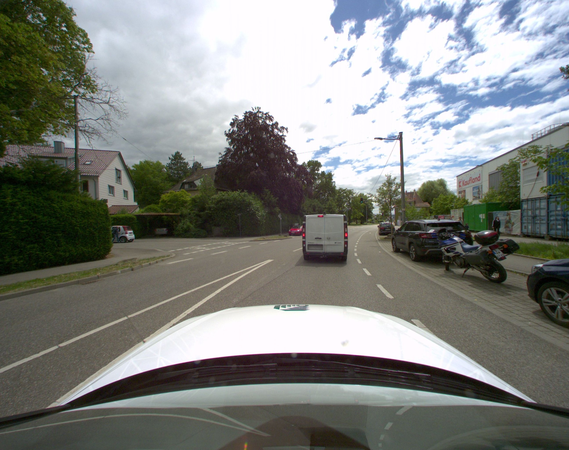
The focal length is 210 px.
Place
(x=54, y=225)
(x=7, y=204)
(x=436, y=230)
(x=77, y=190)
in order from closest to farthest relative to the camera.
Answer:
(x=436, y=230) → (x=7, y=204) → (x=54, y=225) → (x=77, y=190)

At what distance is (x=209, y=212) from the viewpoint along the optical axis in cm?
2534

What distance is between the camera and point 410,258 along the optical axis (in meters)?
8.92

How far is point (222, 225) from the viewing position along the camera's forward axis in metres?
25.7

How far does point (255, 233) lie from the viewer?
88.3 feet

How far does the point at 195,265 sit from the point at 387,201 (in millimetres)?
17761

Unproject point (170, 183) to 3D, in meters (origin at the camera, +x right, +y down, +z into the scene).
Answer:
(-28.28, -9.54, 50.92)

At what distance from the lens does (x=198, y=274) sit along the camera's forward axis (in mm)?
6730

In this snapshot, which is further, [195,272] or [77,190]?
[77,190]

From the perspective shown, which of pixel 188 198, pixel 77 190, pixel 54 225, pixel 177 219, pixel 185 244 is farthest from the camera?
pixel 177 219

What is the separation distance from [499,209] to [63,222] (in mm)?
31642

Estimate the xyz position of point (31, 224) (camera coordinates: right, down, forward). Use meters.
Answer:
(-10.05, 0.01, 8.32)

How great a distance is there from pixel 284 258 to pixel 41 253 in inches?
386

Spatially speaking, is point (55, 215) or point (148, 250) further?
point (148, 250)

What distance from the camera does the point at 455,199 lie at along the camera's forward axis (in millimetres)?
41053

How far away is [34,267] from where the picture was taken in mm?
8432

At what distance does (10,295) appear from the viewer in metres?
5.10

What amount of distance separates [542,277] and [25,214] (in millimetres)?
15039

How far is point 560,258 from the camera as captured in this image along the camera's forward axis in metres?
3.18

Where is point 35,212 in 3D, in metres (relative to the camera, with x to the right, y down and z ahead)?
(-10.05, -0.44, 8.46)

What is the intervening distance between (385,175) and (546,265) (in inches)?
721

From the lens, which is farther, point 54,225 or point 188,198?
point 188,198

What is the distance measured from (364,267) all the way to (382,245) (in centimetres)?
766
